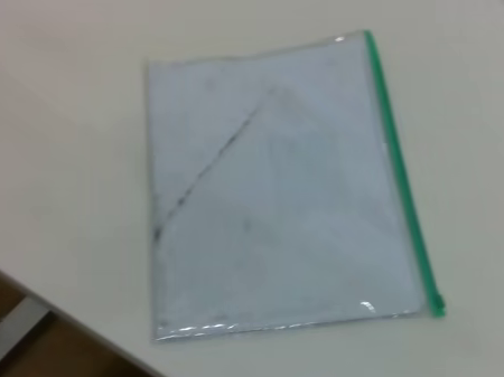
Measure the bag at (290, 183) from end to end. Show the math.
Physical span ≈ 22.6 cm
Endpoints: (151, 196), (405, 173)
Span in the image = √((405 − 151)² + (196 − 173)²) = 255 px
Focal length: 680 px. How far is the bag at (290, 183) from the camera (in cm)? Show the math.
Depth = focal length × physical span ÷ span in the image = 680 × 22.6 ÷ 255 = 60.3 cm
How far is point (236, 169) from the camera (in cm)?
60.9
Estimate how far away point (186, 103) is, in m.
0.646
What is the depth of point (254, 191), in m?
0.598
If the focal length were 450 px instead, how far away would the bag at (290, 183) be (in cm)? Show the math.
Depth = focal length × physical span ÷ span in the image = 450 × 22.6 ÷ 255 = 39.9 cm
